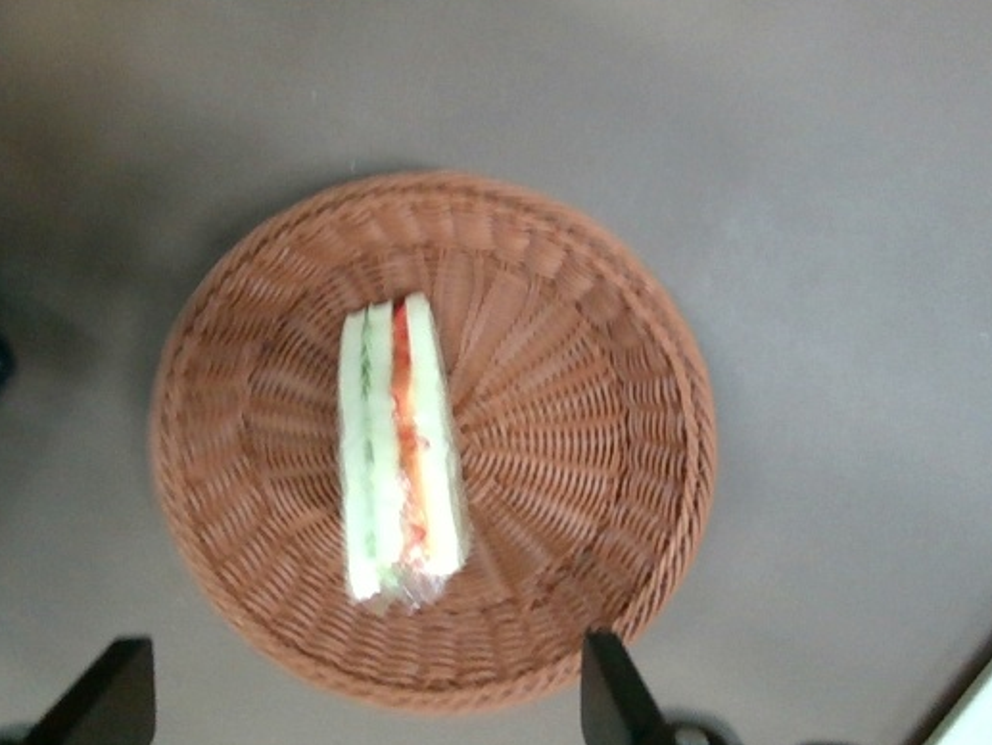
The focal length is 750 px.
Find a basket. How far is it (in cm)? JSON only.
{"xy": [605, 454], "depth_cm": 42.6}
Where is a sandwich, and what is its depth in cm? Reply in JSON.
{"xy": [400, 454], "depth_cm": 34.5}
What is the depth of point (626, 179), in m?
0.410
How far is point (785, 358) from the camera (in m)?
0.427
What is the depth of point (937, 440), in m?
0.434
